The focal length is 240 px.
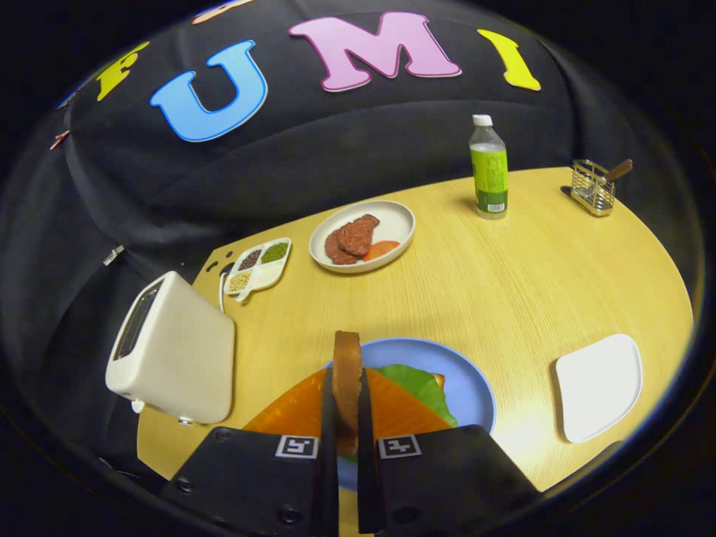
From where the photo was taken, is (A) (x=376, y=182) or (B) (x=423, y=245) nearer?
(B) (x=423, y=245)

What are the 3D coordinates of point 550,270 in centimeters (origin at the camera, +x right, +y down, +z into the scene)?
(27.4, -0.1, 26.9)

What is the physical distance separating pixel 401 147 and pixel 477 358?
541mm

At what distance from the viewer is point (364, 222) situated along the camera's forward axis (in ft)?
1.503

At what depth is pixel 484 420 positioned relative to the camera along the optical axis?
16.0 centimetres

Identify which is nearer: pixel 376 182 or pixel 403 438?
pixel 403 438

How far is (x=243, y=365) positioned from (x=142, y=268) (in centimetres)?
79.4

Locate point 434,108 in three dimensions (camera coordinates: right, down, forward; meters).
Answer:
(0.186, -0.442, 0.443)

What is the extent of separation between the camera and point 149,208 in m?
0.578

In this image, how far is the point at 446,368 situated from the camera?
8.67 inches

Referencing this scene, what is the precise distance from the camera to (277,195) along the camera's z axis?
2.011 feet

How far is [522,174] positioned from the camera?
18.42 inches

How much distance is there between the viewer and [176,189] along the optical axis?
1.809 ft

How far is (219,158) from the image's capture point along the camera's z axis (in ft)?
1.669

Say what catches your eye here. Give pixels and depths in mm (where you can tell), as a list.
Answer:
- leafy greens (421, 387)
- bread slice (347, 373): 127 mm

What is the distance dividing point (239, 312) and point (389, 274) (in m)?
0.276

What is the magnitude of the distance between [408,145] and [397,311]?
18.35 inches

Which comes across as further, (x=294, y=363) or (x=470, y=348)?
(x=294, y=363)
